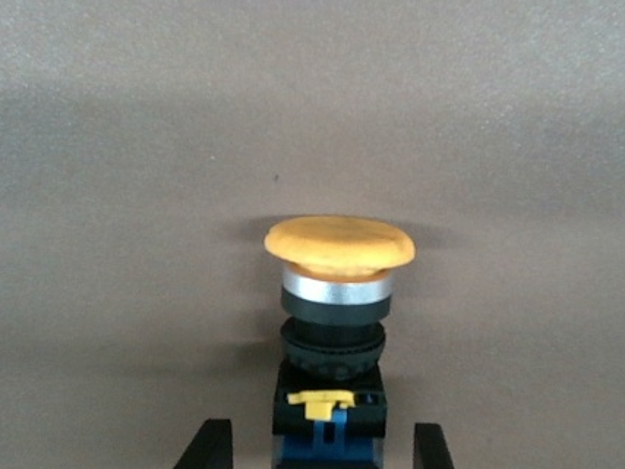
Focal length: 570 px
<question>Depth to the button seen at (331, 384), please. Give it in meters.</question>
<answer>Somewhere near 0.139 m.</answer>
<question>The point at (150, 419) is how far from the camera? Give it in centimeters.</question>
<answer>Around 18.1 cm.</answer>
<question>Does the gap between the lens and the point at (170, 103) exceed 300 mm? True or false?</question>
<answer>False.</answer>
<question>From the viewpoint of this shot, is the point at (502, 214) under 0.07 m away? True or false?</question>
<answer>False.</answer>
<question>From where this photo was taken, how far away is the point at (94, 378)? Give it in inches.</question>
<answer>The point at (94, 378) sits about 7.0 in away.</answer>
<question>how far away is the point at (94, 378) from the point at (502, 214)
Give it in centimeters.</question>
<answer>~13.3 cm</answer>
